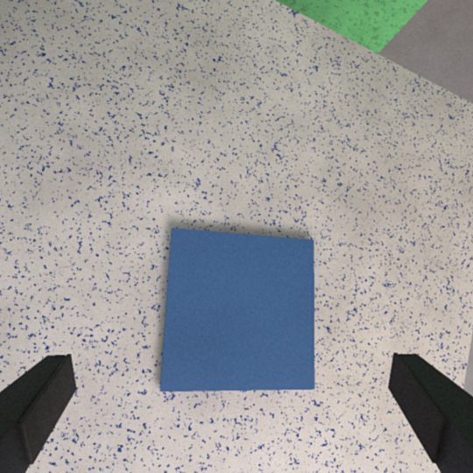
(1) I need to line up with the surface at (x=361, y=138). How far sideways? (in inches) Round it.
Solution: right: 3 in
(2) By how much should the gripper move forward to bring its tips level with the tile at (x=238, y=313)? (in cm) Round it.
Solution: roughly 8 cm
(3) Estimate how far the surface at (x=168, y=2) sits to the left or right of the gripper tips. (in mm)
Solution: left: 39 mm
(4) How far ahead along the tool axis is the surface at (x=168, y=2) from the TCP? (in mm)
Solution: roughly 166 mm
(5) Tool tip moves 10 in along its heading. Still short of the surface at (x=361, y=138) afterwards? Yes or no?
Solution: no
